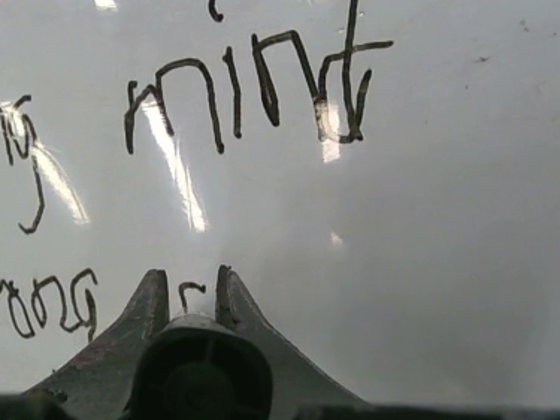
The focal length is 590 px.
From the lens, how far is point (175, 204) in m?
0.200

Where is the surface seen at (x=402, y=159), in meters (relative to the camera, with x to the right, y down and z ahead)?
(0.034, -0.014, 0.170)

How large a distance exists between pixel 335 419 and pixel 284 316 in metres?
0.153

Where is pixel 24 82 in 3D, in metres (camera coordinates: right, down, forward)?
(-0.097, -0.048, 0.212)

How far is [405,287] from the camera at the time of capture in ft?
0.586

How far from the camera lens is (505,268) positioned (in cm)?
16.7

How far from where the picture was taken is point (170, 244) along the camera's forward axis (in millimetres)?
205

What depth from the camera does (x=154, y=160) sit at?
0.654 ft

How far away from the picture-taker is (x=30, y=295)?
0.793 feet

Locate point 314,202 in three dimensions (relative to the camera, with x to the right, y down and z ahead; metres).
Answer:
(0.010, -0.002, 0.182)

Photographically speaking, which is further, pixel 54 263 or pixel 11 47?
pixel 54 263

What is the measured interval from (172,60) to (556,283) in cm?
12.9

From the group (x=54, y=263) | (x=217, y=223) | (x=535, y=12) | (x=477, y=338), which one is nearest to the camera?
(x=535, y=12)

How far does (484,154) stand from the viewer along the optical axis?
16.2cm

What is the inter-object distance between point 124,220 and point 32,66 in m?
0.067

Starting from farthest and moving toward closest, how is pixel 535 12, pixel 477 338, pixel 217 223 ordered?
pixel 217 223, pixel 477 338, pixel 535 12

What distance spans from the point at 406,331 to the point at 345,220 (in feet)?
0.126

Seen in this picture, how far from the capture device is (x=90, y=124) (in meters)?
0.206

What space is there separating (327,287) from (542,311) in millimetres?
60

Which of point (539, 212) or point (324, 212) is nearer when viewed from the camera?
point (539, 212)

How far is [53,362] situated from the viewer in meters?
0.246

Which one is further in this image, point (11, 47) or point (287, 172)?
point (11, 47)

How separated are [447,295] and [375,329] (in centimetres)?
2.4
